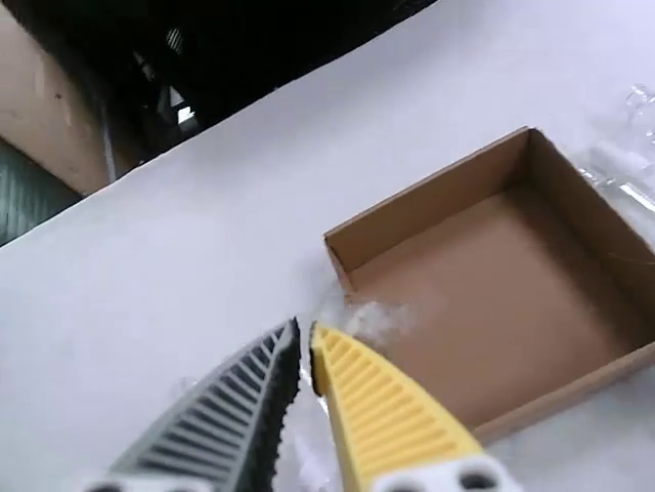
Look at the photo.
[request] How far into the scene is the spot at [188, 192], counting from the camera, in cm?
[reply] 42.6 cm
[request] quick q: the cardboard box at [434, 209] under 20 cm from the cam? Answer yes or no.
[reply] No
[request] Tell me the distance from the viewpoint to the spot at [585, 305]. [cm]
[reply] 29.0 cm
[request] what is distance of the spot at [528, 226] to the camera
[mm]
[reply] 321 mm
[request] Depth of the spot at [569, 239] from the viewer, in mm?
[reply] 308 mm
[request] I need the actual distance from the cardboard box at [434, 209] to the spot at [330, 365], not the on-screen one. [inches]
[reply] 9.0 in
